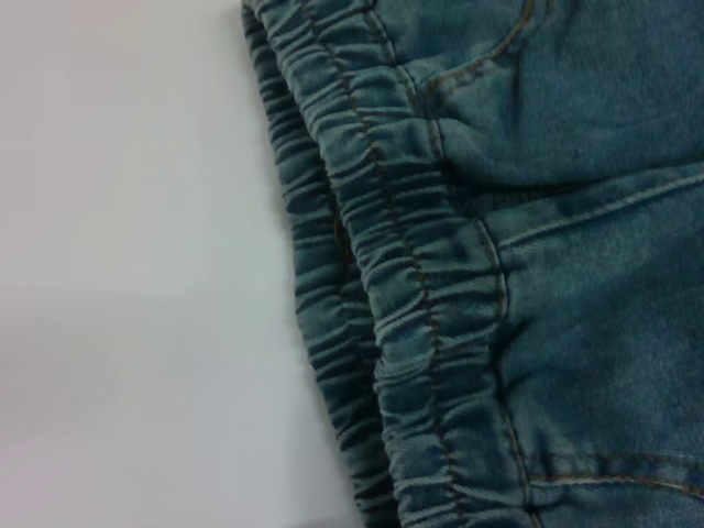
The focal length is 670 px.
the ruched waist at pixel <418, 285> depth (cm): 22
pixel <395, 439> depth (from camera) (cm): 21
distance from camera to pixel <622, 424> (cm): 23
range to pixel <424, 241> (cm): 22
